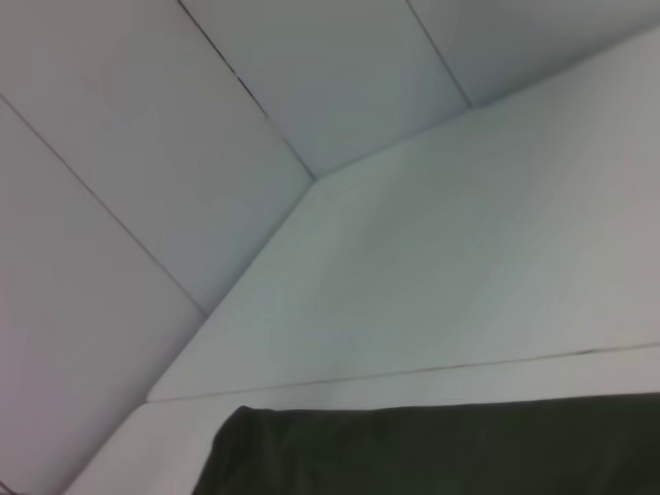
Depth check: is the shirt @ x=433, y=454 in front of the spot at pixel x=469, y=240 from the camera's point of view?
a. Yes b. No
a. Yes
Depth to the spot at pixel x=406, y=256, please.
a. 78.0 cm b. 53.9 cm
a. 78.0 cm
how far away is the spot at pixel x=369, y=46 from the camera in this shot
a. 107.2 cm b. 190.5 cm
a. 107.2 cm
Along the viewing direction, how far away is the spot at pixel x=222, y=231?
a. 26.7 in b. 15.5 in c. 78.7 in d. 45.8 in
d. 45.8 in
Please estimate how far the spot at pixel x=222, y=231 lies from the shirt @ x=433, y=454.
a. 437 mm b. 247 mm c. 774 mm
c. 774 mm
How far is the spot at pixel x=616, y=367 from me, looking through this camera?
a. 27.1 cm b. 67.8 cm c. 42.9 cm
c. 42.9 cm
